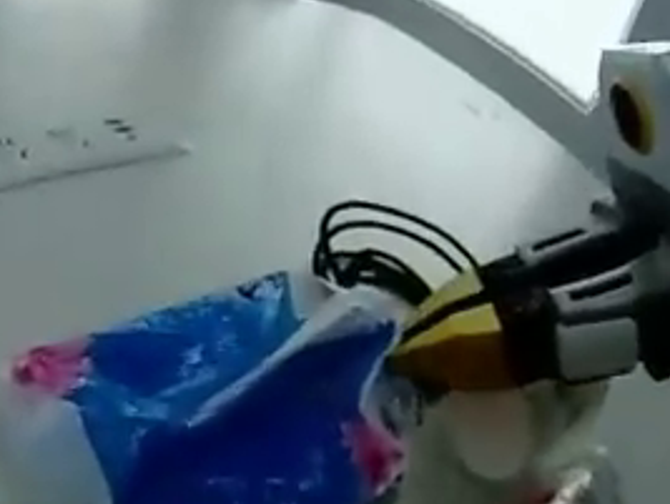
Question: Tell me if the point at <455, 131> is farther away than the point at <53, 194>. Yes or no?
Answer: Yes

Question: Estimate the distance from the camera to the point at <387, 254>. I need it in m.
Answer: 0.314

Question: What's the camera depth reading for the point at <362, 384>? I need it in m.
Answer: 0.184

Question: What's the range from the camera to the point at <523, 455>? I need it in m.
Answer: 0.250

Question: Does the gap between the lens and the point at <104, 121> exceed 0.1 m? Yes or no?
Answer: Yes

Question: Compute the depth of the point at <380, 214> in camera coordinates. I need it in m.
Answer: 0.356

